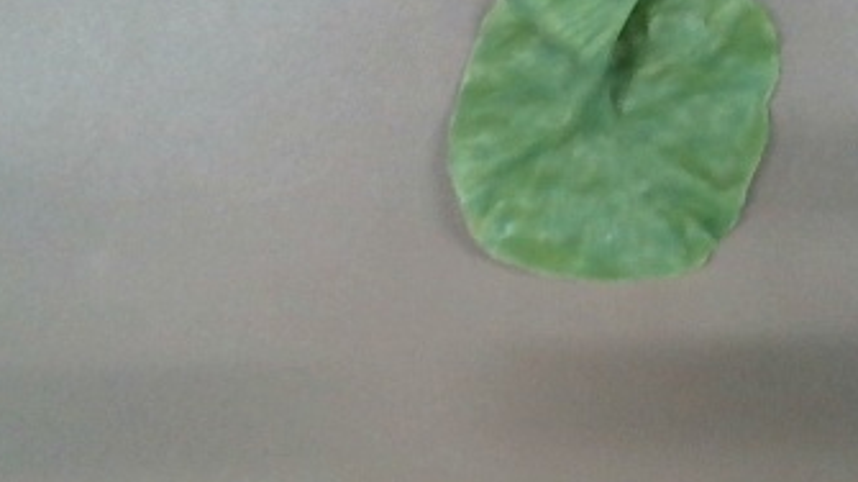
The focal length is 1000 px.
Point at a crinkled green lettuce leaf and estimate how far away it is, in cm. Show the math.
Pixel: (618, 83)
Edge pixels: (491, 10), (768, 102)
Span in pixels = √((768 − 491)² + (102 − 10)²) = 292 px
Actual span ≈ 9.6 cm
Distance from the camera = focal length × actual span ÷ span in pixels = 1000 × 9.6 ÷ 292 = 32.9 cm
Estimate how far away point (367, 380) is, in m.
0.351
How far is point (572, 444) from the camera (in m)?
0.349
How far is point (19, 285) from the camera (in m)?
0.356
